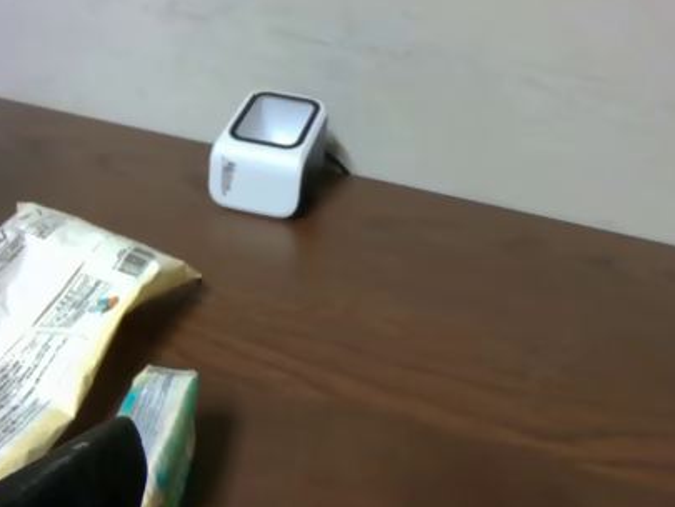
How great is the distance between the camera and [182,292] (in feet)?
1.376

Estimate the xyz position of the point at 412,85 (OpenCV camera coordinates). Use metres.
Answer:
(0.082, -0.179, 0.576)

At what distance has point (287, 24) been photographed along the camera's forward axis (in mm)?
593

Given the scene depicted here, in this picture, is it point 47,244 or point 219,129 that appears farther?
point 219,129

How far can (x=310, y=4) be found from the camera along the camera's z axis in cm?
57.5

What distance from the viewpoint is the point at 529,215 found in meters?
0.591

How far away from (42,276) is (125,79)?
16.39 inches

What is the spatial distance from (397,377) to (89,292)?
195mm

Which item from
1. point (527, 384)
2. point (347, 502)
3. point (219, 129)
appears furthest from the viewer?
point (219, 129)

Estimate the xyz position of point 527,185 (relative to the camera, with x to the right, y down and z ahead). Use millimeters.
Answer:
(212, -75, 582)

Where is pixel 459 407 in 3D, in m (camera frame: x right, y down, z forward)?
(0.078, 0.098, 0.334)

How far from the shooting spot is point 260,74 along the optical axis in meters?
0.628

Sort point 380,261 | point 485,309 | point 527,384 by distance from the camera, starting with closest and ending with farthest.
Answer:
1. point 527,384
2. point 485,309
3. point 380,261

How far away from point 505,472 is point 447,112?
0.397 m

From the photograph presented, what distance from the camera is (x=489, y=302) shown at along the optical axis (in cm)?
43.6

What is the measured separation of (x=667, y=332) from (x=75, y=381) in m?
0.425

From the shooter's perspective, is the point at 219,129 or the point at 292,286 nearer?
the point at 292,286

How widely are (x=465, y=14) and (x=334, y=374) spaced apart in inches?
15.10

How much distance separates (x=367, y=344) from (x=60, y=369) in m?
0.183

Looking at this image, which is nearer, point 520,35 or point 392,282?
point 392,282

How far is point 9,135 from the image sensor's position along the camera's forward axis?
65.3 cm

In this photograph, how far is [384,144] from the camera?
0.616 metres

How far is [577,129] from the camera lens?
538 mm
